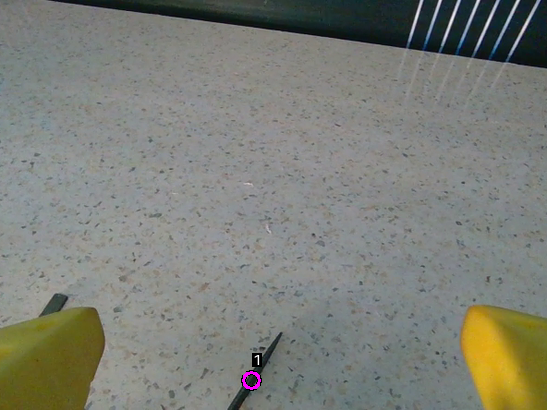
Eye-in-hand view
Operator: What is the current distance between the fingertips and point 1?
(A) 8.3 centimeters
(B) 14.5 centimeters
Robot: A
